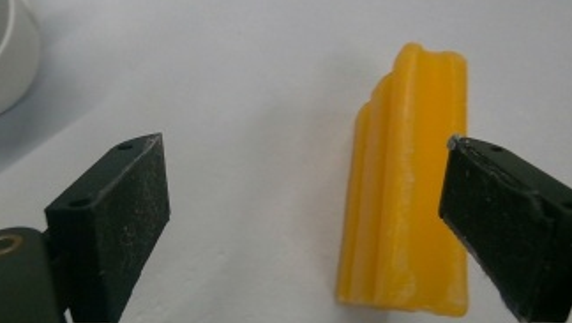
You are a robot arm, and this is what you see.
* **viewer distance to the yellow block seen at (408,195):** 14 centimetres.
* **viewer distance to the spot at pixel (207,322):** 18 centimetres.
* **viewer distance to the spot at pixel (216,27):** 24 centimetres.
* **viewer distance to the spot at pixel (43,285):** 6 centimetres.
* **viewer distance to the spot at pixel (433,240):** 14 centimetres.
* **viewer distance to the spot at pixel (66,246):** 7 centimetres.
